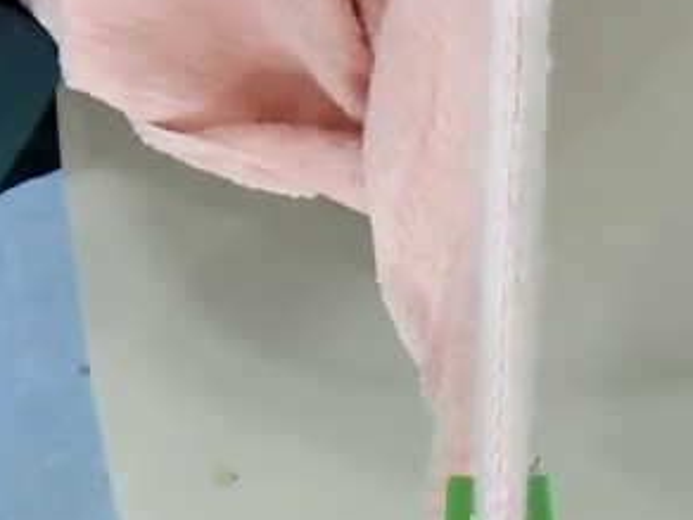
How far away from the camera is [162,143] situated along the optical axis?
50.0 cm

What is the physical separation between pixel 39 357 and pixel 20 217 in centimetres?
29.8

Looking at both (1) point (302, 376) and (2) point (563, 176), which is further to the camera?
(1) point (302, 376)

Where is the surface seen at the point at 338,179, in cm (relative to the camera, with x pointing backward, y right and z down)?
(-49.1, -0.5, -4.6)

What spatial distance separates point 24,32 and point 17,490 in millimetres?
1631

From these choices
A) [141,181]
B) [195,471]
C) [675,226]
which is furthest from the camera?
[195,471]

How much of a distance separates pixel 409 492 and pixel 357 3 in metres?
0.31

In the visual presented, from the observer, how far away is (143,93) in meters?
0.48

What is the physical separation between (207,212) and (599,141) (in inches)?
9.80

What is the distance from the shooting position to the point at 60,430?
1.79 metres

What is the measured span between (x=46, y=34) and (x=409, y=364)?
1.061ft

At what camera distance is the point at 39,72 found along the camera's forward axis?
55.9cm

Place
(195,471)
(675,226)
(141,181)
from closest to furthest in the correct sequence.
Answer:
(675,226) → (141,181) → (195,471)

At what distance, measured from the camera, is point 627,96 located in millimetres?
452

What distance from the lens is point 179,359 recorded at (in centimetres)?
58.9

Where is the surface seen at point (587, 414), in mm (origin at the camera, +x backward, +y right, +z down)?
(-508, 146, 95)

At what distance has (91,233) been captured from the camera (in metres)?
0.58

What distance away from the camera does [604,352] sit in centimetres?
49.4

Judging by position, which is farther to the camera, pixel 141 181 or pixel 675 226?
pixel 141 181

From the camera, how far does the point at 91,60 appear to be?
47.1 cm

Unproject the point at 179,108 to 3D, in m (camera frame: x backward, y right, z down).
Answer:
(-0.482, -0.097, -0.086)

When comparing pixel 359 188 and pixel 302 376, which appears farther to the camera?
pixel 302 376
